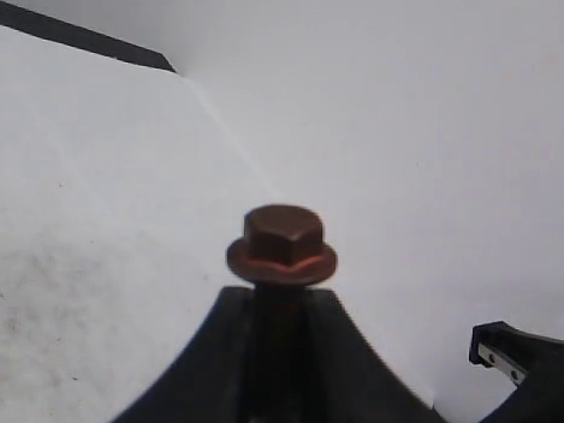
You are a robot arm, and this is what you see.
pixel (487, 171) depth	27.2 in
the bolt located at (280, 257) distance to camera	3.9 in
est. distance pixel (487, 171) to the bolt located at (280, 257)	25.2 in
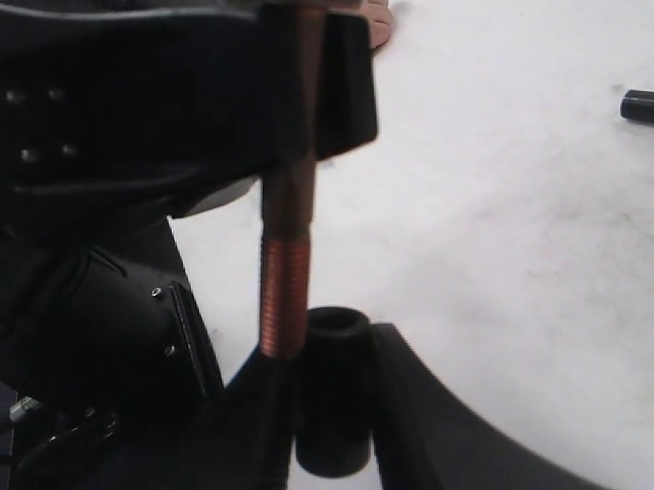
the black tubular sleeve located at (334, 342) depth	4.1 in
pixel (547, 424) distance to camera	9.1 in
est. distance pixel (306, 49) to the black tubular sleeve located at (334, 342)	2.3 in
